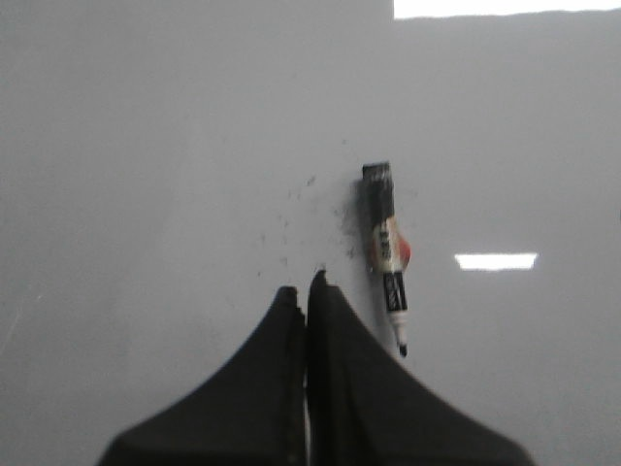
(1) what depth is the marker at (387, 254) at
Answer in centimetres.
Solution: Depth: 32.8 cm.
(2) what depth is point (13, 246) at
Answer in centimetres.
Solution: It's 39.8 cm away.
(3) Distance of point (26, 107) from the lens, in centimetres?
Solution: The camera is 41.6 cm from point (26, 107).
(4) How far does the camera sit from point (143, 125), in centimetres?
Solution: About 40.4 cm.
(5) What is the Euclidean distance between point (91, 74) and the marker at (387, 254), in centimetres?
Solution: Approximately 29.7 cm.
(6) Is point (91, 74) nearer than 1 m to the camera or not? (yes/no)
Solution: yes
